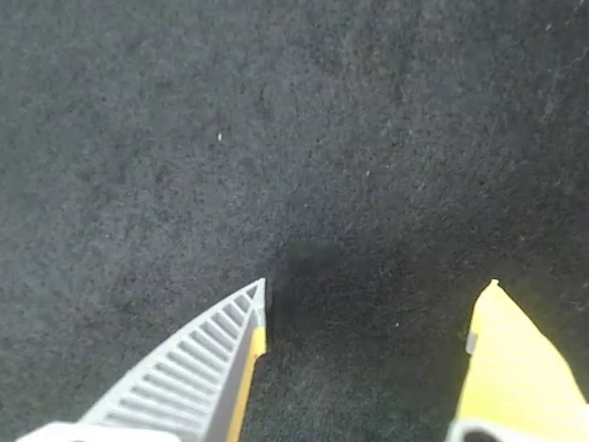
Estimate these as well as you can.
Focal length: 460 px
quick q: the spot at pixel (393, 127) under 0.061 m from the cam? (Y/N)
N
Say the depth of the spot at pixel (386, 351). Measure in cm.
13.6 cm.
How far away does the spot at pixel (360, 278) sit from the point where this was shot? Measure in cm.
Around 13.2 cm.
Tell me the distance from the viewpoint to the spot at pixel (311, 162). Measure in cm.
I'd estimate 12.6 cm.
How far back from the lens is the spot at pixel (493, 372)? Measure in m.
Maybe 0.083 m.
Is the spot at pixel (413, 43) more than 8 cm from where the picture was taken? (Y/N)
Y
